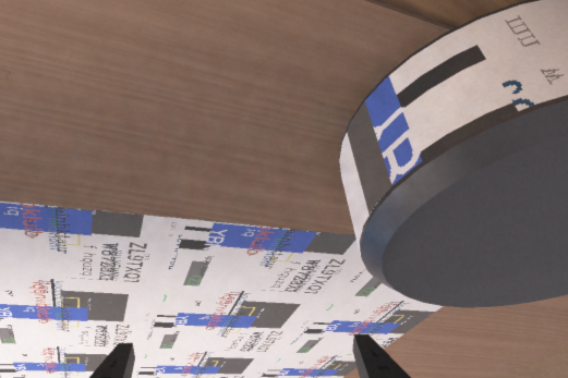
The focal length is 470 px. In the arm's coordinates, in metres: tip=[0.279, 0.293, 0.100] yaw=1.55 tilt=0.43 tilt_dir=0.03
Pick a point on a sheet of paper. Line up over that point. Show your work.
Sheet of paper: pixel (68, 296)
Spot straight below the gripper: (237, 219)
Gap right in the picture ~ -0.070 m
Gap up in the picture ~ -0.051 m
Picture right, in the arm's axes = (cos(yaw), sin(yaw)) = (cos(1.55), sin(1.55)) = (0.021, 1.000)
Picture up, in the arm's axes = (-sin(yaw), cos(yaw)) = (-1.000, 0.021)
Move = gap right * picture right + gap up * picture up = -0.070 * (0.021, 1.000) + (-0.051) * (-1.000, 0.021) = (0.050, -0.071) m
Goal = tip + move = (0.279, 0.293) + (0.050, -0.071) = (0.329, 0.222) m
Distance to move = sqrt(0.050**2 + (-0.071)**2) = 0.087 m
Lined up before moving (within 0.02 m)? 0.087 >= 0.02, so no
